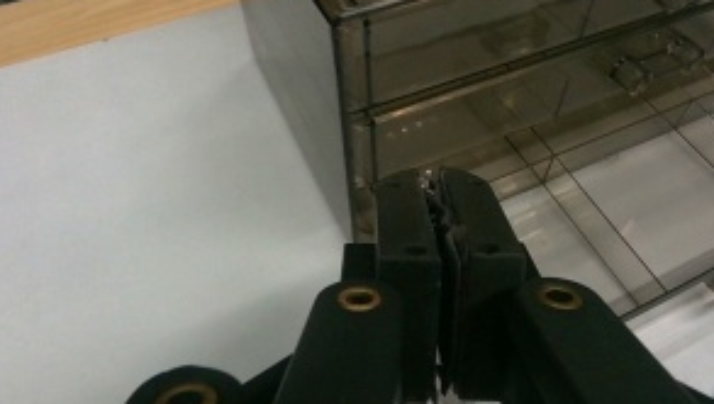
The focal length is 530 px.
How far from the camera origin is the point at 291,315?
0.190 metres

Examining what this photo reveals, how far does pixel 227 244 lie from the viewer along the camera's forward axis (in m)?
0.208

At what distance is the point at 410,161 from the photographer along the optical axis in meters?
0.172

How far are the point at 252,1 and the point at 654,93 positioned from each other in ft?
0.546

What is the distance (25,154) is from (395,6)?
198 millimetres

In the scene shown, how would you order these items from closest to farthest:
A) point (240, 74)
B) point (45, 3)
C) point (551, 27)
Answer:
point (551, 27) → point (240, 74) → point (45, 3)

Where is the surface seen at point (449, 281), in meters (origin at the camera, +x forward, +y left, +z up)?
(0.082, -0.015, -0.012)

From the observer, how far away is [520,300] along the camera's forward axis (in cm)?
7.2

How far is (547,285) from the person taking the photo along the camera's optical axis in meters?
0.075

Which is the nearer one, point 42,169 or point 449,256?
point 449,256

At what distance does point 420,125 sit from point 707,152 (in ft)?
0.478

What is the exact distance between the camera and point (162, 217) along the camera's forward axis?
0.218 meters

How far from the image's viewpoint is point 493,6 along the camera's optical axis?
0.450 feet

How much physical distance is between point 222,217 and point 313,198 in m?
0.037

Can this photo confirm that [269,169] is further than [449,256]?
Yes

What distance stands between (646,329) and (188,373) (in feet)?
0.557

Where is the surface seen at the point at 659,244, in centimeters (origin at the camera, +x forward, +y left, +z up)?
(19.8, -11.6, -1.6)

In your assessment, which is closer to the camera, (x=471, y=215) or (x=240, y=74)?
(x=471, y=215)

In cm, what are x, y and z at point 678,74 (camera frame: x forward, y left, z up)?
(18.5, -11.7, 4.6)

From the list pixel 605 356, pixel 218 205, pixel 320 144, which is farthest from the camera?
pixel 218 205

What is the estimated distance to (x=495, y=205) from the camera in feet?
0.301

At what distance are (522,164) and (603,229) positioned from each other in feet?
0.132

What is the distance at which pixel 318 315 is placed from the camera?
0.070m
